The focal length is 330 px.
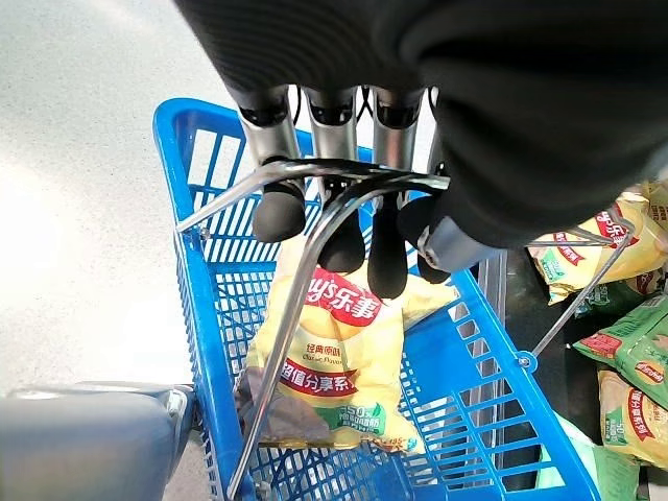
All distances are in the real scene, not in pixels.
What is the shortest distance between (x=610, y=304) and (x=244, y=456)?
674 millimetres

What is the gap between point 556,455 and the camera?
0.923 ft

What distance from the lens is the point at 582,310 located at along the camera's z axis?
0.595m

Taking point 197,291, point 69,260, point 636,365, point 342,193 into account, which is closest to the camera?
point 342,193

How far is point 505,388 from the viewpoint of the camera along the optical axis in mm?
390

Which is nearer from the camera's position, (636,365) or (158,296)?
(636,365)

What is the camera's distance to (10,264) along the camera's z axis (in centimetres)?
62.8

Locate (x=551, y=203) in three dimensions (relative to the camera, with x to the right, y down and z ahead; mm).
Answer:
(40, -13, 62)

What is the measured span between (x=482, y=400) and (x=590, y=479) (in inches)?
4.86

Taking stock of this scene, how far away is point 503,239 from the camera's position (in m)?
0.079

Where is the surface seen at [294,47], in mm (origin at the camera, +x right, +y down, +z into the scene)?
(-10, -46, 67)

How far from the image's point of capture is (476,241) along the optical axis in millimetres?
86

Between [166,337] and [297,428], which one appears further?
[166,337]

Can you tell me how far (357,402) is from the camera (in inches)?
11.54

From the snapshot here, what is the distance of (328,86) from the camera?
0.079 metres

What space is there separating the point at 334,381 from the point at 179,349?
0.509m

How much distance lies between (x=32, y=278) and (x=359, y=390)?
2.300 ft

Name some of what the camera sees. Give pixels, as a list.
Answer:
- snack bag [334,355]
